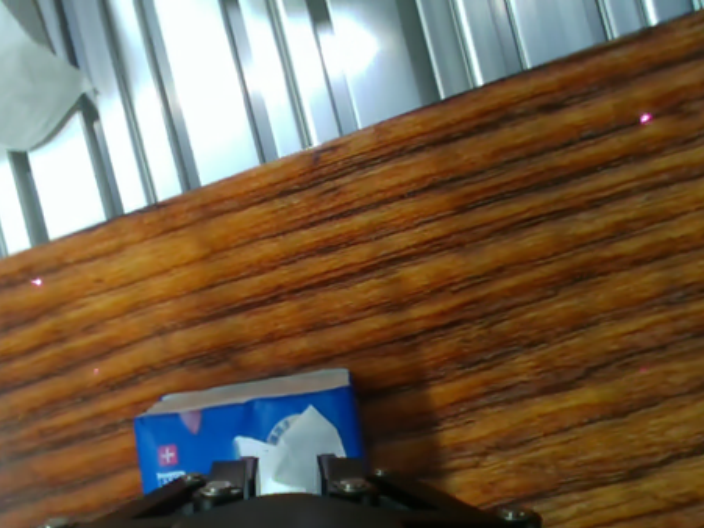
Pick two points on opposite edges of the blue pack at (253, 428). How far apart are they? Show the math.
Actual span ≈ 9.2 cm
Edge pixels: (138, 447), (357, 412)
Apparent span = √((357 − 138)² + (447 − 412)²) = 222 px
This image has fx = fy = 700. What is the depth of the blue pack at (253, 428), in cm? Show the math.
Depth = focal length × actual span / apparent span = 700 × 9.2 / 222 = 29.0 cm
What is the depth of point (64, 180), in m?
0.345
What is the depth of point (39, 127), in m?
0.336
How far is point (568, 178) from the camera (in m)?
0.317
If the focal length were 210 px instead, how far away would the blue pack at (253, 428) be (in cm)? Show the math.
Depth = focal length × actual span / apparent span = 210 × 9.2 / 222 = 8.7 cm
